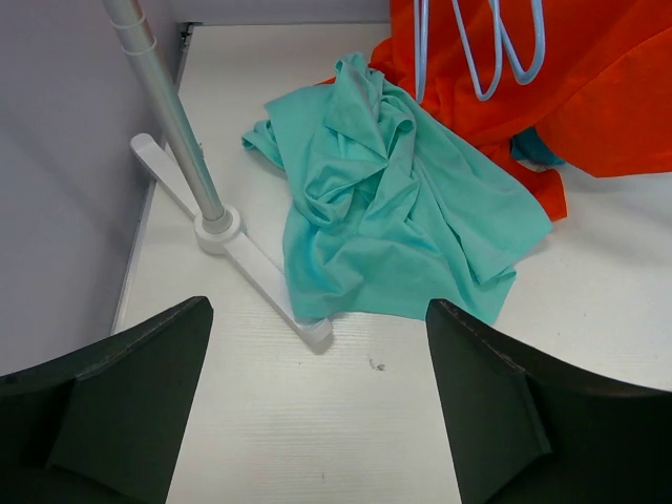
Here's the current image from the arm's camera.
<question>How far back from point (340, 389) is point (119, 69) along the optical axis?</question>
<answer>10.0cm</answer>
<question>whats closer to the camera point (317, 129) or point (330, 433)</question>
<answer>point (330, 433)</answer>
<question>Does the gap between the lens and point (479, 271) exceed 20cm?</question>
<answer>yes</answer>
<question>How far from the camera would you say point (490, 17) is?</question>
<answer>43.8cm</answer>
